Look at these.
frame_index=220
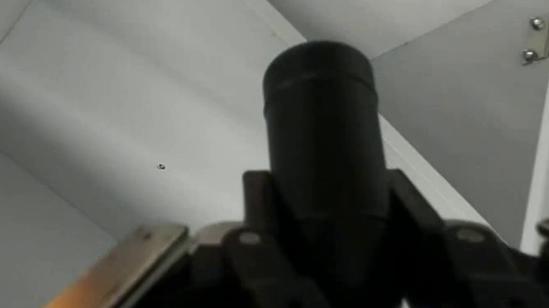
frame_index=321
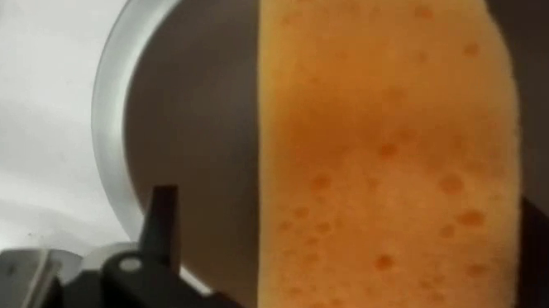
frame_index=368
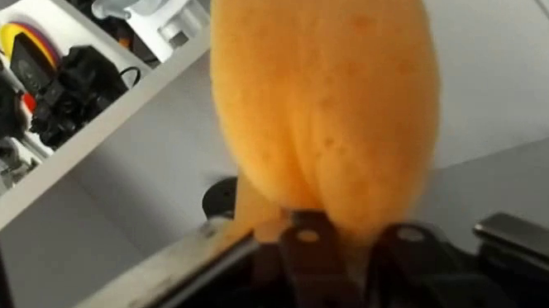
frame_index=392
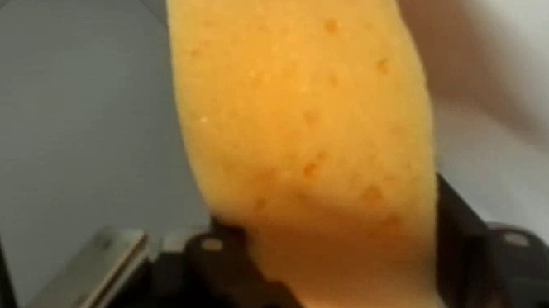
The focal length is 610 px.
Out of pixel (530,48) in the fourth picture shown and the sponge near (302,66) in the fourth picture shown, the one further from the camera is pixel (530,48) in the fourth picture shown.
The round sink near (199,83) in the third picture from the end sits 178 millimeters from the camera.
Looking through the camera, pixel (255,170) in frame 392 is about 136 millimeters away.
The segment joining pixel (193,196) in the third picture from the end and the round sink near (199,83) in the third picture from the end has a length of 41 millimeters.
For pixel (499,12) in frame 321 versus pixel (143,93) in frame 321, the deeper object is pixel (143,93) in frame 321.
